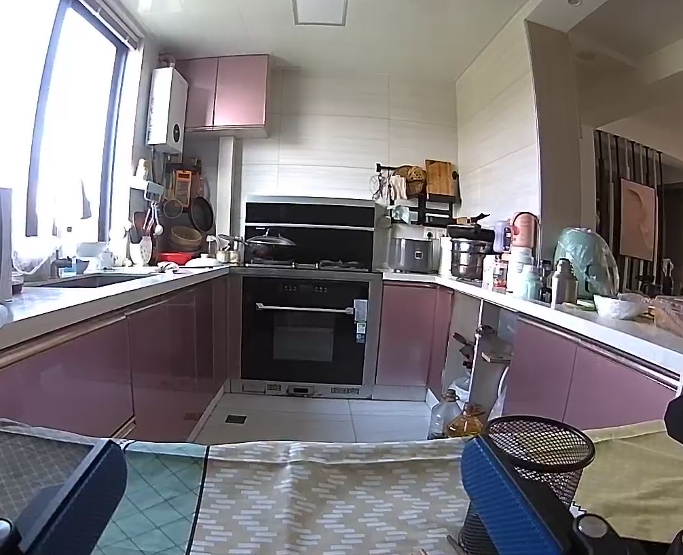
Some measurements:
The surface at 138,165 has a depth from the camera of 2.21 metres.
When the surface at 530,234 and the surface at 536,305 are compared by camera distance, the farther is the surface at 530,234.
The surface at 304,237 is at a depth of 2.86 metres.
